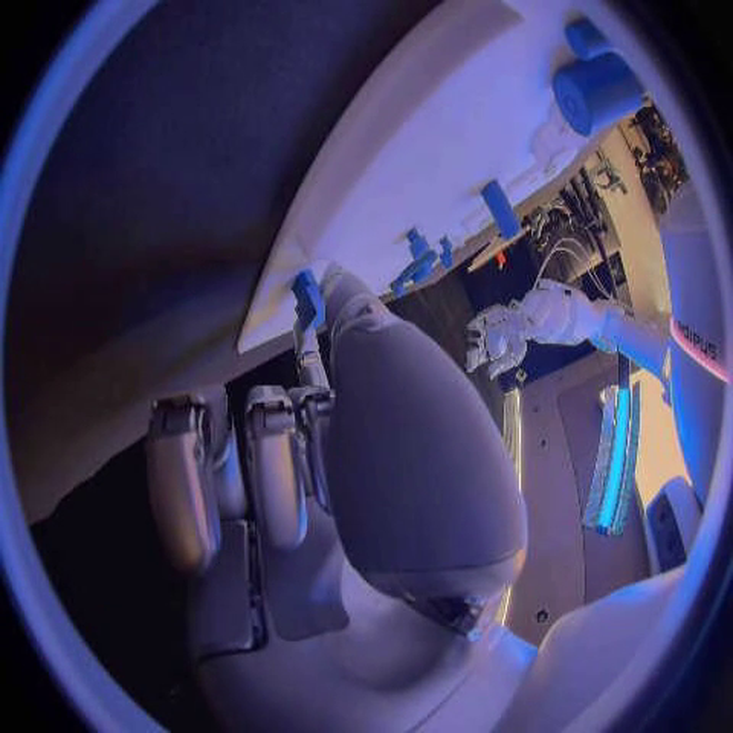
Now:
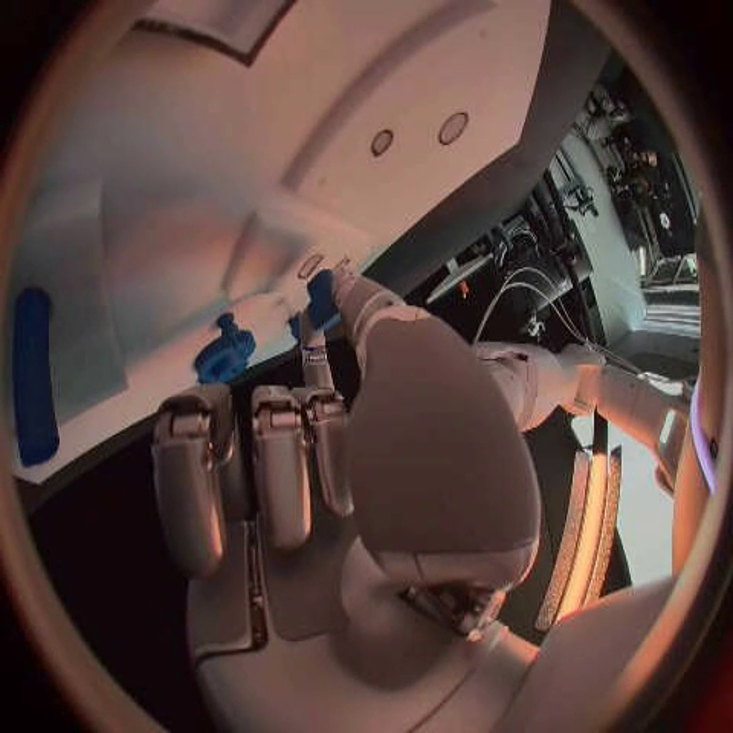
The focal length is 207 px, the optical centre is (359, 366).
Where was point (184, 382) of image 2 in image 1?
[388, 281]
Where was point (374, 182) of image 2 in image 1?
[519, 191]
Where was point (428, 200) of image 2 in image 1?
[524, 196]
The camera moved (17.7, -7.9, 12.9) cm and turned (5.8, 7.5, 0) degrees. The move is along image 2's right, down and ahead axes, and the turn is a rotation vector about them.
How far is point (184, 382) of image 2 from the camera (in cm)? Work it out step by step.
In image 1: (388, 281)
Lens distortion: too large to triangulate
Depth by eye ≈ 16.0 cm
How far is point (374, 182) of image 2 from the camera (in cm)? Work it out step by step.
In image 1: (519, 191)
Lens distortion: too large to triangulate
Depth by eye ≈ 10.3 cm
